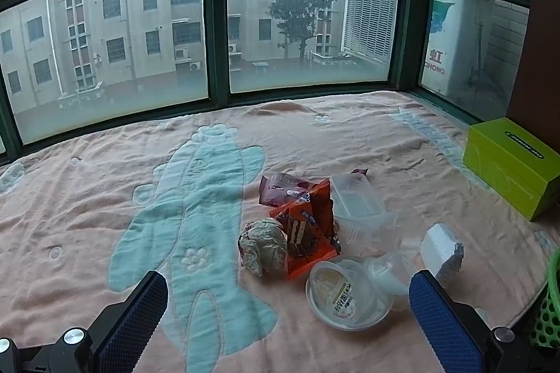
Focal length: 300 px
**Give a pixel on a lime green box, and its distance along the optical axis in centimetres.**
(x=517, y=166), 40.9cm

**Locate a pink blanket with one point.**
(x=68, y=209)

